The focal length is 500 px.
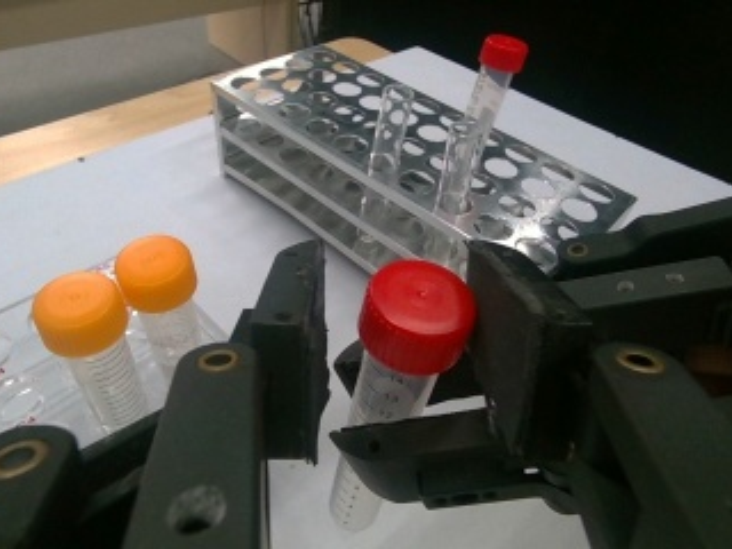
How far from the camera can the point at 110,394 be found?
139mm

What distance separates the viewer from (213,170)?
370 millimetres

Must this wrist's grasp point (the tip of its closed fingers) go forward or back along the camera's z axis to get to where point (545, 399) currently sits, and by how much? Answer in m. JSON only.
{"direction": "back", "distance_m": 0.037}

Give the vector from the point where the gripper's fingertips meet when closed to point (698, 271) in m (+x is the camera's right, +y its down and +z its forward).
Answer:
(0.069, -0.003, 0.001)

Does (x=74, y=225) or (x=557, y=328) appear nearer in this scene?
(x=557, y=328)

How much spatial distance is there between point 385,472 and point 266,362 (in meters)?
0.043

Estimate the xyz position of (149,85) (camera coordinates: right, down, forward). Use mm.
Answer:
(-838, -732, 1885)

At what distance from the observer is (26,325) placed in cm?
17.3

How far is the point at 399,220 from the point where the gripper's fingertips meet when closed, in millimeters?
166

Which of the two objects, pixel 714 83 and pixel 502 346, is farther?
pixel 714 83

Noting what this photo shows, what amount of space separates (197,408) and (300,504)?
0.560 ft

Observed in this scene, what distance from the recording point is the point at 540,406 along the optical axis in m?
0.075

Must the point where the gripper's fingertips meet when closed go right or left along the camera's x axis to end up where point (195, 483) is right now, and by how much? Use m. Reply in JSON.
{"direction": "left", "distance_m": 0.022}

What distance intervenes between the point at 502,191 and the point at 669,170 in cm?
26.8

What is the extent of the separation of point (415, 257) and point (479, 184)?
2.00 inches

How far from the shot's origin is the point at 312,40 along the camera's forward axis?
1.837m

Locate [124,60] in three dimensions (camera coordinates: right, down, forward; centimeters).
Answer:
(-100.2, -88.8, 201.0)

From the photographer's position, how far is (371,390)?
10.1cm

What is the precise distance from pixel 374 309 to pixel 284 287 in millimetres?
16

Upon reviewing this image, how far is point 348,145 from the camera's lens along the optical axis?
27.8 centimetres

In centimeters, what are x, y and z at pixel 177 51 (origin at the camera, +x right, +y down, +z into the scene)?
(-82.6, -97.6, 213.2)

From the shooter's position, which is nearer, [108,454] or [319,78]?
[108,454]

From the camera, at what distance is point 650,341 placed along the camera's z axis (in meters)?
0.118

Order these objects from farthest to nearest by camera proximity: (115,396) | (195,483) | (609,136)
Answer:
(609,136) → (115,396) → (195,483)

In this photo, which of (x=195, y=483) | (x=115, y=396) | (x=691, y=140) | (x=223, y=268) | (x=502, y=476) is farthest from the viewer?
(x=691, y=140)

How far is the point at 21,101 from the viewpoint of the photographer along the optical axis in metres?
1.707

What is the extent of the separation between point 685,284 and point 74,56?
245.4cm
